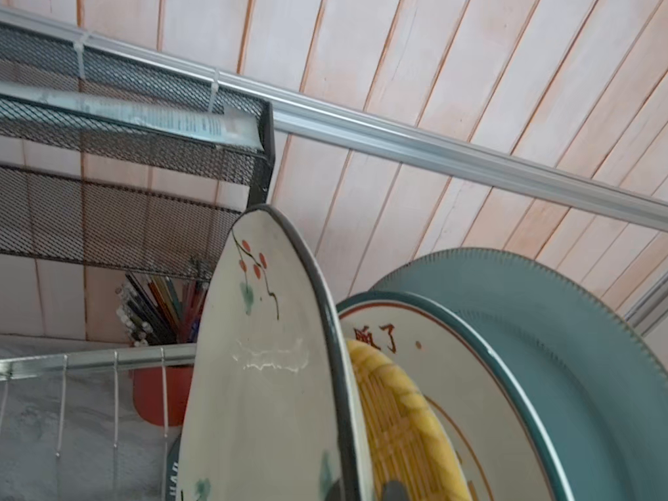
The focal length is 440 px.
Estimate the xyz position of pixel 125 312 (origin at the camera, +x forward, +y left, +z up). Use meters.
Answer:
(0.466, 0.210, -0.060)

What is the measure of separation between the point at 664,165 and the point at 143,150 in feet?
2.188

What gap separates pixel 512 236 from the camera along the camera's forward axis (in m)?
0.654

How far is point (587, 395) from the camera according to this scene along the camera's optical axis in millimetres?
157

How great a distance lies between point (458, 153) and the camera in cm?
51.0

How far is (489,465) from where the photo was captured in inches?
6.06

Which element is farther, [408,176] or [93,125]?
[408,176]

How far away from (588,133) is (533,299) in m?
0.484

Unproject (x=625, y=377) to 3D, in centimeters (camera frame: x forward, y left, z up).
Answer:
(14.5, -10.1, -4.1)

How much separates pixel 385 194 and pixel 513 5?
0.245 metres

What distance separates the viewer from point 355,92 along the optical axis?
48.9cm

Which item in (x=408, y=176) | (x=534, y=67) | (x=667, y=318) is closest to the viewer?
(x=534, y=67)

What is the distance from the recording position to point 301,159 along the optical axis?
0.535 metres

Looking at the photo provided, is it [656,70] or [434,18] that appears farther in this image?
[656,70]

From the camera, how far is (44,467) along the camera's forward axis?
50.0 cm

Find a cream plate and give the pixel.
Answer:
(251, 429)

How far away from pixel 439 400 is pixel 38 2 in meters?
0.452

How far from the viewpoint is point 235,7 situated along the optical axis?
42.6 centimetres
